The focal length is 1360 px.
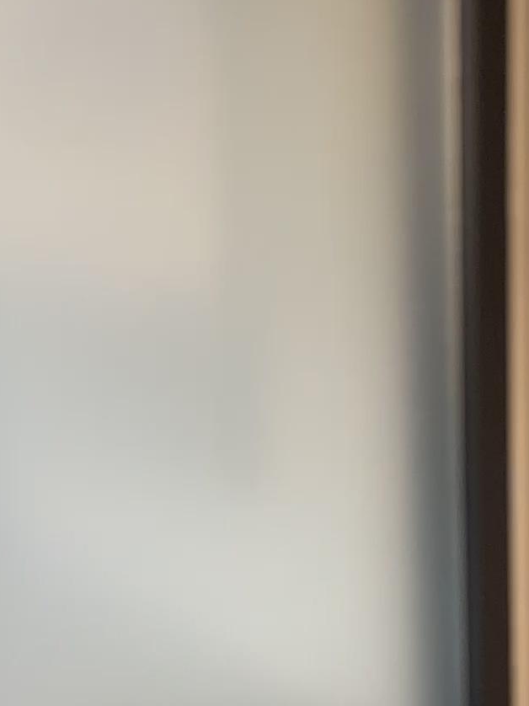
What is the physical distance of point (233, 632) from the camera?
1.36 meters

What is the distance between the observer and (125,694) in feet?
4.24

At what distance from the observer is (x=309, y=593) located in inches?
55.5

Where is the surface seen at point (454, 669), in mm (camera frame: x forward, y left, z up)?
(1549, -219, -365)

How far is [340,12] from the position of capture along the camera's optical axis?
1366mm

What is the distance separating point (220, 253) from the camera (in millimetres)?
1288

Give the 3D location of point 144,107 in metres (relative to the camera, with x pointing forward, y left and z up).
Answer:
(1.22, 0.11, 0.22)

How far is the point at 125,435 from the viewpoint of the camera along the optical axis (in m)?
1.26

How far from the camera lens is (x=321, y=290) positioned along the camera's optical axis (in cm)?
137

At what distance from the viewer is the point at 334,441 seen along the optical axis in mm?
1396

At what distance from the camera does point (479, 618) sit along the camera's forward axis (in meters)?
1.53
